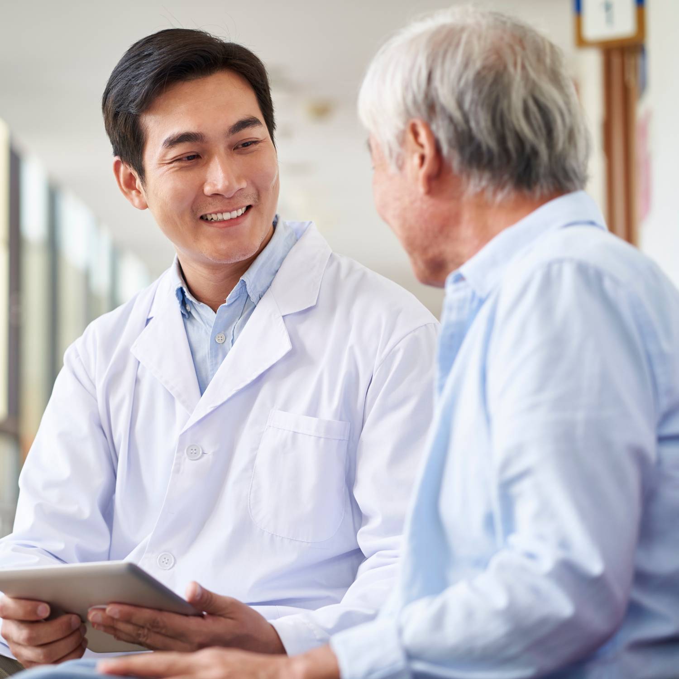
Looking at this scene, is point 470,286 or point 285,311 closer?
point 470,286

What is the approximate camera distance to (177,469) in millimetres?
1527

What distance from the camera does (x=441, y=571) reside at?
92 cm

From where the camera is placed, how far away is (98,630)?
1.37 meters

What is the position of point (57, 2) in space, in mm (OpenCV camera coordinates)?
(-1507, -1800, 4547)

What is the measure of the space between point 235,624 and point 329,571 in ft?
1.01

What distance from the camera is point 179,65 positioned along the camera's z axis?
1682 millimetres

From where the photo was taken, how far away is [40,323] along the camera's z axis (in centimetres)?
743

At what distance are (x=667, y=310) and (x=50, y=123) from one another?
6.20m

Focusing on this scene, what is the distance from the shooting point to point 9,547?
1559 mm

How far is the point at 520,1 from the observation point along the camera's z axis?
454 cm

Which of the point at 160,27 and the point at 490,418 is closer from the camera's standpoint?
the point at 490,418

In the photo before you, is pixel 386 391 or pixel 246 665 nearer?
pixel 246 665

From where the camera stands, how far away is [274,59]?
5.43 meters

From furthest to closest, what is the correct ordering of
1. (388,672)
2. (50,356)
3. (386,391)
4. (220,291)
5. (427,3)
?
(50,356) > (427,3) > (220,291) > (386,391) > (388,672)

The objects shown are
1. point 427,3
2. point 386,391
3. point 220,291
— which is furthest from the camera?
point 427,3

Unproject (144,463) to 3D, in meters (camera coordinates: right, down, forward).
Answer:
(-0.38, 0.24, 1.64)

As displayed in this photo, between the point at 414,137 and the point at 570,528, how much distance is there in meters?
0.50

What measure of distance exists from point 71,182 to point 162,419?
662 centimetres

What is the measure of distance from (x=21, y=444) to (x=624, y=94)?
4.63 m

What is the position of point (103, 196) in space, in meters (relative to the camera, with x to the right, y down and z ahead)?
(-2.26, -1.37, 8.14)

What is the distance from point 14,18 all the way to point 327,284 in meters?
3.89

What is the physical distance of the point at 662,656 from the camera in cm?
83
